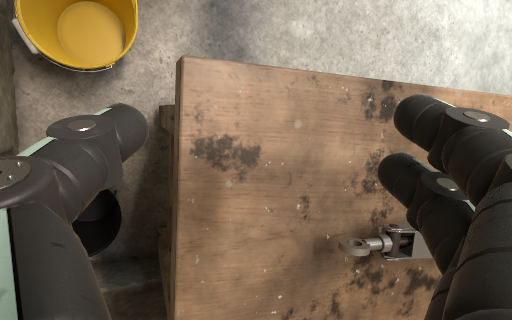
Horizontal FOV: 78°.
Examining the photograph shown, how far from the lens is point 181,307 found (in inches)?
14.53

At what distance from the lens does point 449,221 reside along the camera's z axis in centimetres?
11.4

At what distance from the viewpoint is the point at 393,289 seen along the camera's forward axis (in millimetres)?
488

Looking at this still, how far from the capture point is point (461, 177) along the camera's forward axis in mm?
103

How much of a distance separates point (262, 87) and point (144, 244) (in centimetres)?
104.4

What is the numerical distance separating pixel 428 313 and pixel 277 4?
134.4 centimetres

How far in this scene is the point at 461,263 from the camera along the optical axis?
6.5 cm

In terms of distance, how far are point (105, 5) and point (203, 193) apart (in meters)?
0.979

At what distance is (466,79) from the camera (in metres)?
1.684

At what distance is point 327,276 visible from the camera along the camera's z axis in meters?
0.439

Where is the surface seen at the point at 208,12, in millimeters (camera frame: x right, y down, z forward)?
(-176, -548, 1168)

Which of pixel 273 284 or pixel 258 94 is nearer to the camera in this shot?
pixel 258 94

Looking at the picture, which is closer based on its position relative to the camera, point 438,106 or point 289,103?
point 438,106

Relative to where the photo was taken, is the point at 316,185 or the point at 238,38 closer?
the point at 316,185

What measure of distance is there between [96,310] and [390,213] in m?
0.464

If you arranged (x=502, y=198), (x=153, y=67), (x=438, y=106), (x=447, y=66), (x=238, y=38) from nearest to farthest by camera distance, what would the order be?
(x=502, y=198) < (x=438, y=106) < (x=153, y=67) < (x=238, y=38) < (x=447, y=66)

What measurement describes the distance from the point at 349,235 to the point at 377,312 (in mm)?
147

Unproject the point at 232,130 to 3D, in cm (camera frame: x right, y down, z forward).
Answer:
(-2.7, -3.4, 35.8)

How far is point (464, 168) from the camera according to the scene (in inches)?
3.99

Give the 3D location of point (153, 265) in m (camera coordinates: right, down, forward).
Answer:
(-0.377, 0.388, 1.158)

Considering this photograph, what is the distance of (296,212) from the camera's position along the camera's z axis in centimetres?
40.5

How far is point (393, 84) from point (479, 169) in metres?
0.369

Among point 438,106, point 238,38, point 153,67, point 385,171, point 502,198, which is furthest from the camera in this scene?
point 238,38
